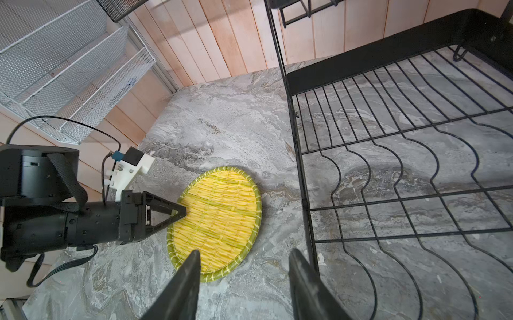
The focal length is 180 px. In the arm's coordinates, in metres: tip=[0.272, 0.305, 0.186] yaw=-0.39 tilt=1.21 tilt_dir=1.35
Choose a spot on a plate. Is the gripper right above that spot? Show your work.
Plate: pixel (219, 221)
Spot straight below the gripper: (301, 292)
Gap right in the picture ≈ -0.115 m
Gap up in the picture ≈ 0.099 m
Picture right, in the arm's axes = (cos(yaw), sin(yaw)) = (cos(-0.39), sin(-0.39)) = (0.925, -0.380)
Picture up, in the arm's axes = (-sin(yaw), cos(yaw)) = (0.380, 0.925)
Move = gap right * picture right + gap up * picture up = -0.115 * (0.925, -0.380) + 0.099 * (0.380, 0.925) = (-0.069, 0.135) m
New position = tip + move = (0.272, 0.305) + (-0.069, 0.135) = (0.203, 0.440) m
Length of the move = sqrt((-0.069)^2 + 0.135^2) = 0.152 m
Lined up (within 0.02 m)? 0.152 >= 0.02, so no
